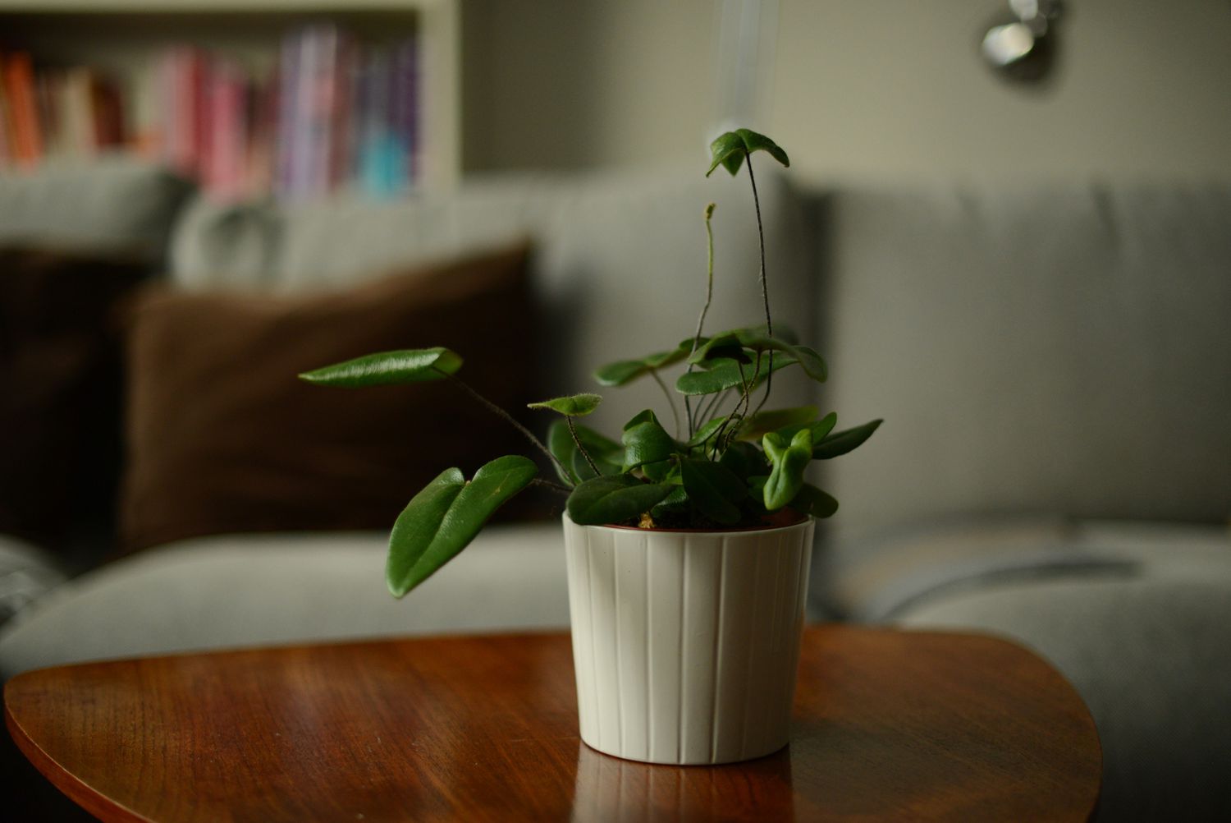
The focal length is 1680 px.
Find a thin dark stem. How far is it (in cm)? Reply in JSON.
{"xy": [763, 268], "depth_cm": 85.2}
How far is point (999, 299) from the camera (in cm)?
184.5
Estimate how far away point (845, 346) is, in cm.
187.3
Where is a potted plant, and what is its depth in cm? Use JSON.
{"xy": [660, 529], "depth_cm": 86.8}
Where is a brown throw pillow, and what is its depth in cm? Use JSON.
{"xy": [313, 434], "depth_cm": 169.3}
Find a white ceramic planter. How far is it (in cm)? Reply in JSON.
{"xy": [687, 638], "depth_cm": 86.8}
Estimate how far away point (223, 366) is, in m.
1.733
